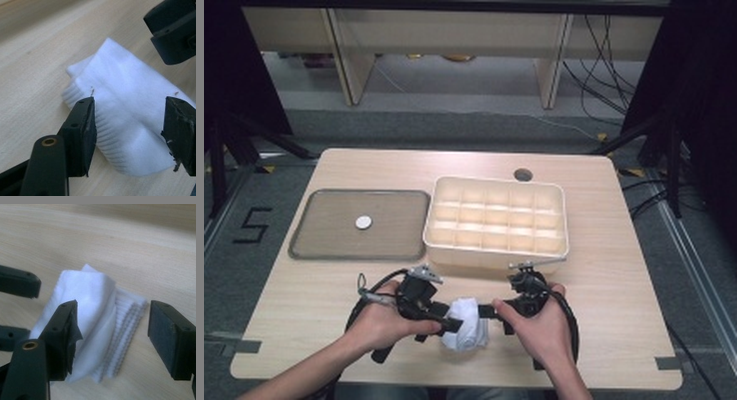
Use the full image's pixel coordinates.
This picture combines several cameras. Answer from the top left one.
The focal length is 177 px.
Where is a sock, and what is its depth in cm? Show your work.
Position in the image: (127, 92)
Endpoints: (98, 145), (156, 71)
Size in pixels = √((156 - 98)² + (145 - 71)²) = 94 px
True size ≈ 6.8 cm
Depth = focal length × true size / size in pixels = 177 × 6.8 / 94 = 12.8 cm
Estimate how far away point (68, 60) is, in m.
0.158
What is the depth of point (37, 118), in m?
0.133
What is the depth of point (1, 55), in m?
0.139
